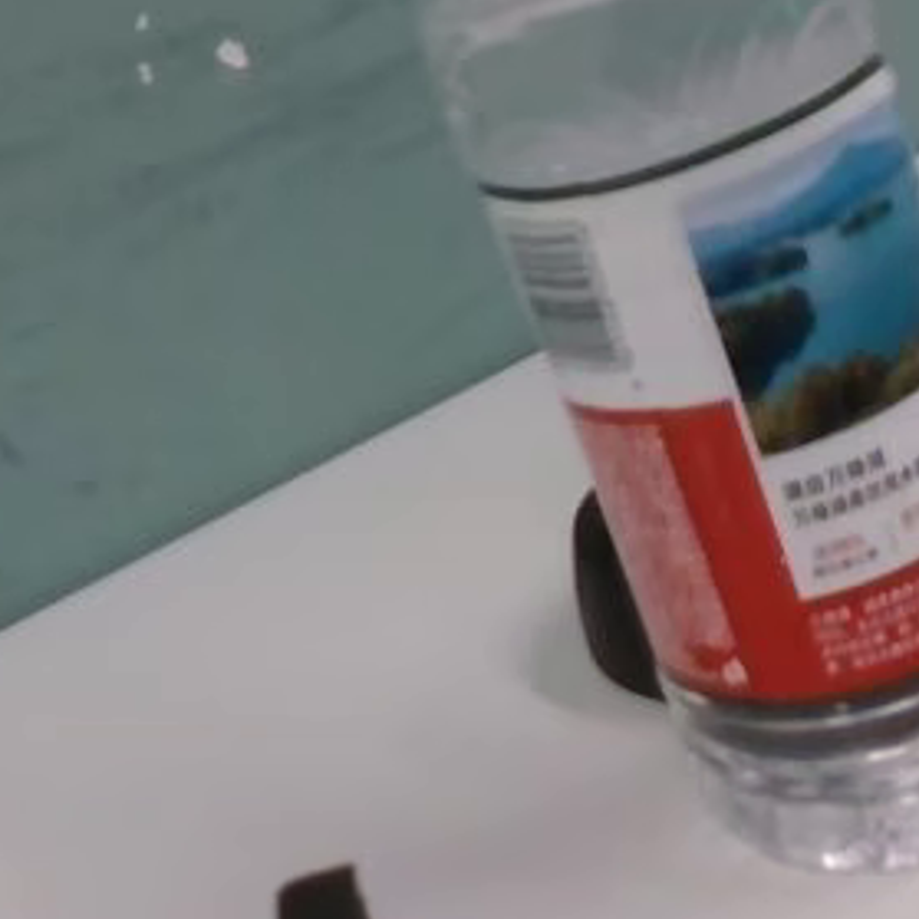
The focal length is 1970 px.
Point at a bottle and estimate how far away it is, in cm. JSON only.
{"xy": [667, 83], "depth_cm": 27.2}
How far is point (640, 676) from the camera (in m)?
0.397
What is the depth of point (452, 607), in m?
0.475
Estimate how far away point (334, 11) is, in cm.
57.4
